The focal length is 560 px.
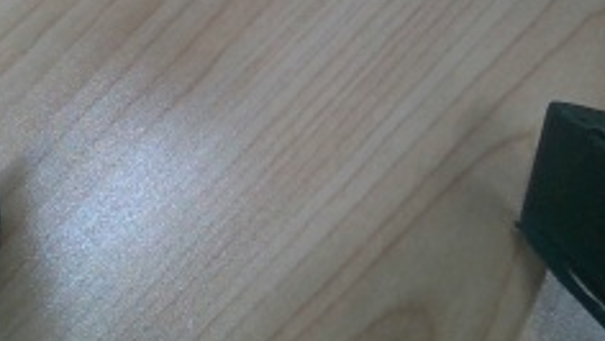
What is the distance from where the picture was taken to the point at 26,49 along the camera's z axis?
0.103 metres

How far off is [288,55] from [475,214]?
1.82 inches

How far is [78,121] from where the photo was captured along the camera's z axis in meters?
0.100

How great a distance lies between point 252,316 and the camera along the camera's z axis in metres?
0.094

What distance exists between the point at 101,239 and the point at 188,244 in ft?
0.050

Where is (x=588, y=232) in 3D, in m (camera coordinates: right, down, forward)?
(0.039, 0.008, 0.083)

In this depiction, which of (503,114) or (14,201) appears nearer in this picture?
(14,201)

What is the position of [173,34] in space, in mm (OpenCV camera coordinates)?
(-26, -28, 109)

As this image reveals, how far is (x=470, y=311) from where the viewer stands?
10.1 centimetres

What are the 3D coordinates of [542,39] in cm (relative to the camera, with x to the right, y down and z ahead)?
(4.9, -2.8, 12.2)

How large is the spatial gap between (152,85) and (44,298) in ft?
0.142

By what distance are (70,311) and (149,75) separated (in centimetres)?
4.6

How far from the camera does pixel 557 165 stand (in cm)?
8.7

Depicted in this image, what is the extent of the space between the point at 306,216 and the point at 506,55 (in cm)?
5.5

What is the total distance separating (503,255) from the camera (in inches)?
4.13

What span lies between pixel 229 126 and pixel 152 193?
0.063ft

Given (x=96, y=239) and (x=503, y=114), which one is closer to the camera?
(x=96, y=239)

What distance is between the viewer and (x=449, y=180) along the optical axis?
0.354 ft

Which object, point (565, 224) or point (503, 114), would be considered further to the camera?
point (503, 114)

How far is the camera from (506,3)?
0.124 meters

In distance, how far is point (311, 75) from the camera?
111 millimetres
